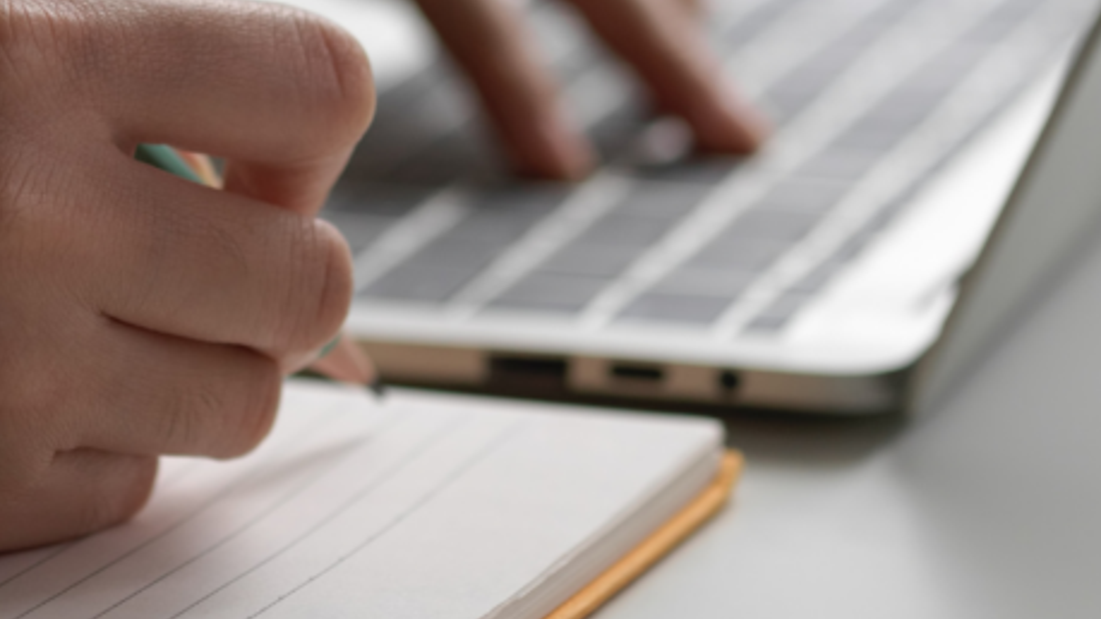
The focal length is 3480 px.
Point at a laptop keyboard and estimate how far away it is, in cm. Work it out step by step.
Position in the image: (701, 212)
Opposite edges: (356, 262), (1097, 3)
Apparent span = √((1097 − 356)² + (262 − 3)²) = 785 px
Real span ≈ 13.0 cm
Distance from the camera = focal length × real span ÷ apparent span = 3480 × 13.0 ÷ 785 = 57.6 cm
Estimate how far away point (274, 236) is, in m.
0.42
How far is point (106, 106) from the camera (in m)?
0.41
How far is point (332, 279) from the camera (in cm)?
42.6
